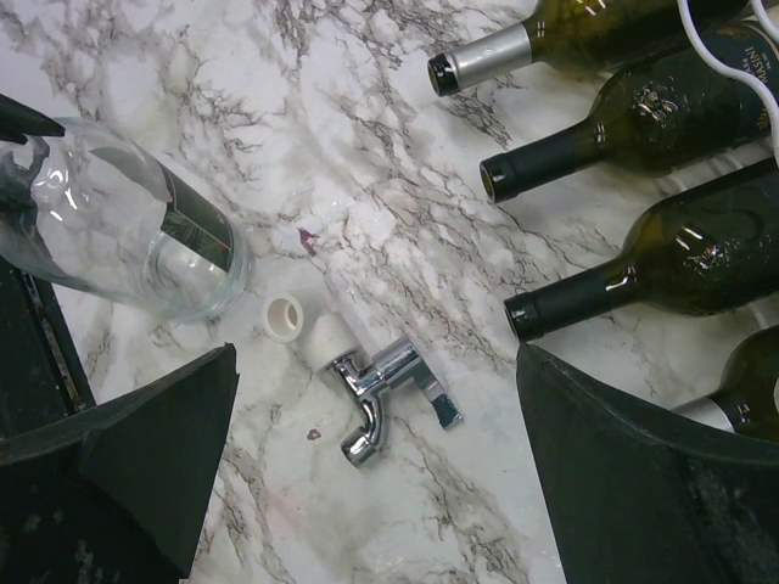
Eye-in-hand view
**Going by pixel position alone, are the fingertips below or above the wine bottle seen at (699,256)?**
Below

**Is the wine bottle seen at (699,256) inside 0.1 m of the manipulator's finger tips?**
No

